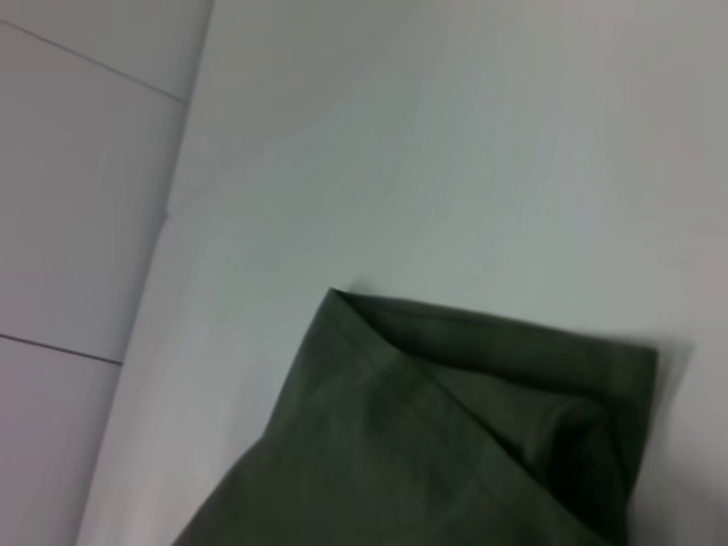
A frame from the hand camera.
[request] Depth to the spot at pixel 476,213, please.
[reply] 354 mm.
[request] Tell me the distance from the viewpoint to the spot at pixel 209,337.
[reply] 646 mm.
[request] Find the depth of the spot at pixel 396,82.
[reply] 478 mm.
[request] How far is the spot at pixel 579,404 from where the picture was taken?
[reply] 250 mm.
